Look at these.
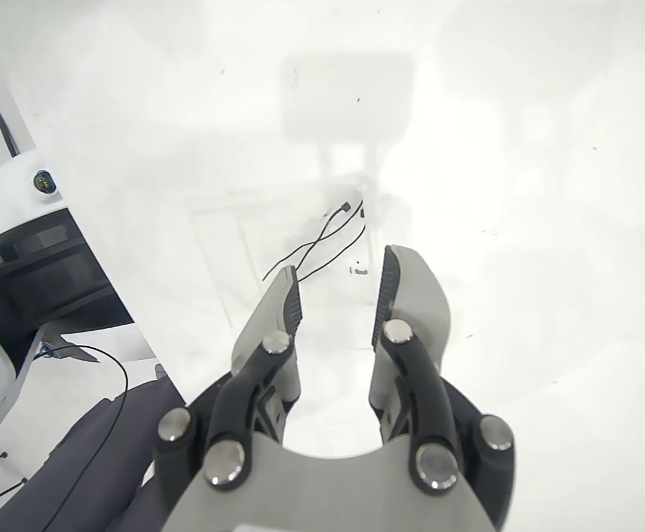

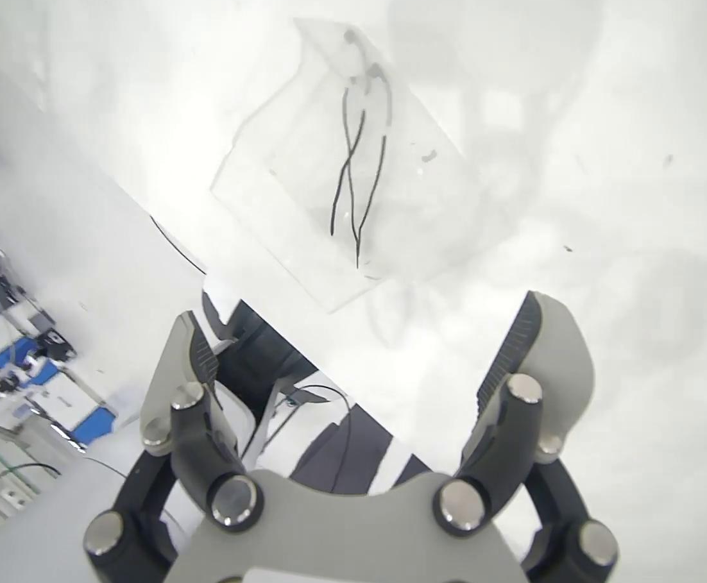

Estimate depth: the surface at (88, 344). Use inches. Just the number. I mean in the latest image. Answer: 114.3
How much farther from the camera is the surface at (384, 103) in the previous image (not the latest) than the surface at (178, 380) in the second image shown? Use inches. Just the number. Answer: 2.2
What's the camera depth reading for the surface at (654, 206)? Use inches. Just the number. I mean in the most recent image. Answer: 4.5
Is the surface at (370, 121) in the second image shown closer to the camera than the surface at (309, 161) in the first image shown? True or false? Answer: true
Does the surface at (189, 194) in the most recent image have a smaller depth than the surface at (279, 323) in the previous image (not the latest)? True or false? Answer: false
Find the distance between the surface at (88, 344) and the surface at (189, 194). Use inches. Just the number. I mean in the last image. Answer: 148.8
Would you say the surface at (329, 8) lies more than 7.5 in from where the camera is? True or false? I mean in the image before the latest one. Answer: false
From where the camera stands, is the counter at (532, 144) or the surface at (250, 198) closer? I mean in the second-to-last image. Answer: counter at (532, 144)
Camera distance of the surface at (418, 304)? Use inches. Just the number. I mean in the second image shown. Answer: 7.5
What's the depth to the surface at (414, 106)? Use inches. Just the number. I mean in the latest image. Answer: 5.1
